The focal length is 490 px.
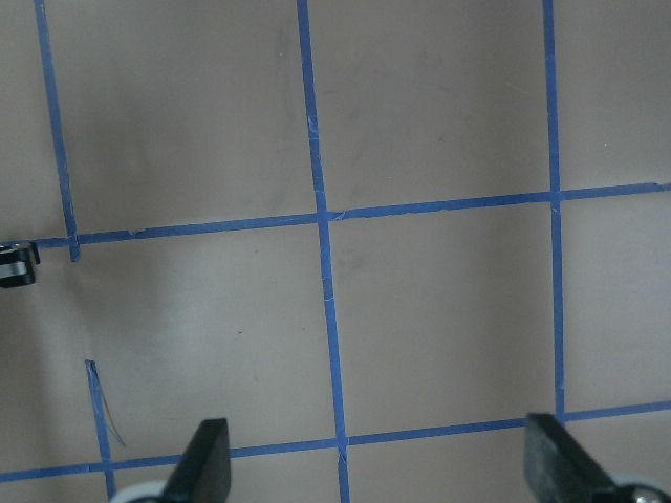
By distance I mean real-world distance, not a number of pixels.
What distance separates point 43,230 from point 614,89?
1.909 ft

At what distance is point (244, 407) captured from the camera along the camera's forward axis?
1.669 ft

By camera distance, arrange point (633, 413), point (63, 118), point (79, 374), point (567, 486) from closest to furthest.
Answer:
1. point (567, 486)
2. point (63, 118)
3. point (79, 374)
4. point (633, 413)

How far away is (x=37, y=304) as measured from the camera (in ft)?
1.590

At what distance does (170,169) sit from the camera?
474 mm

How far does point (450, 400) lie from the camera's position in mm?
518

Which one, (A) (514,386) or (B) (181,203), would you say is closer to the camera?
(B) (181,203)

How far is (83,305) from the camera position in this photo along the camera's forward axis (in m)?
0.487

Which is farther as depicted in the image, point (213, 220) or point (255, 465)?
point (255, 465)

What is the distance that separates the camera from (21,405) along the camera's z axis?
0.497m

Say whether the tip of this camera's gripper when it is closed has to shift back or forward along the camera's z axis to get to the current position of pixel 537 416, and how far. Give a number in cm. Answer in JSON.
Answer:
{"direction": "back", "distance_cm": 1.9}

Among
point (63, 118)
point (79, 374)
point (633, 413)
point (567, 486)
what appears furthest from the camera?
point (633, 413)

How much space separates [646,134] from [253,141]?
1.298 ft

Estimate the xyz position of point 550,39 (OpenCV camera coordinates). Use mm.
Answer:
(209, -208, 476)

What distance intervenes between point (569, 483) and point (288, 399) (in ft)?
1.375

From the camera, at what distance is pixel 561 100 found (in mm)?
484

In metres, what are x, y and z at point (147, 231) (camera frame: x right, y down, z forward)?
(-0.188, -0.020, 0.481)

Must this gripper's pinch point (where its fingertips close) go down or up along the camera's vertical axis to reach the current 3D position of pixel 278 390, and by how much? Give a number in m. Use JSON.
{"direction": "down", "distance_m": 0.087}

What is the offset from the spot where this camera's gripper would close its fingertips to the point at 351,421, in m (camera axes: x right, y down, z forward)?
(0.003, 0.123, 0.356)

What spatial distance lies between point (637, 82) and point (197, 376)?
0.536m

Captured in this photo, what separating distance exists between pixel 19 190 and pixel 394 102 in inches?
14.73

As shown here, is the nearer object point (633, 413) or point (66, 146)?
point (66, 146)

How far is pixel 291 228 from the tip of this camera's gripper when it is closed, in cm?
34.2

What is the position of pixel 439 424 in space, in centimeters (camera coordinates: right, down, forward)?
(10.9, 18.6, 52.1)

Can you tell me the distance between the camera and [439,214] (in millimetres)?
493

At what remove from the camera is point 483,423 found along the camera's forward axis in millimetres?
524

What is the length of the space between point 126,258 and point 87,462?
0.222 meters
